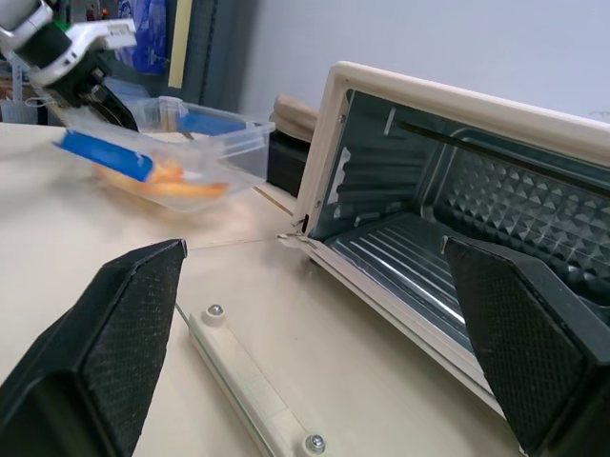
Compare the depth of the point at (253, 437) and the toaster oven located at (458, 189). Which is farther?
The toaster oven located at (458, 189).
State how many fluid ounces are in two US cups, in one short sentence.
Two US cups contain 16 US fluid ounces.
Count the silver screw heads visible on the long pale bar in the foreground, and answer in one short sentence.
There are two silver screw heads on the bar.
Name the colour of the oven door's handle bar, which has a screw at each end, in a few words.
Cream or off-white
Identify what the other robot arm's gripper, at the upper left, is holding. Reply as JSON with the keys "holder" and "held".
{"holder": "robot gripper", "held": "clear plastic container"}
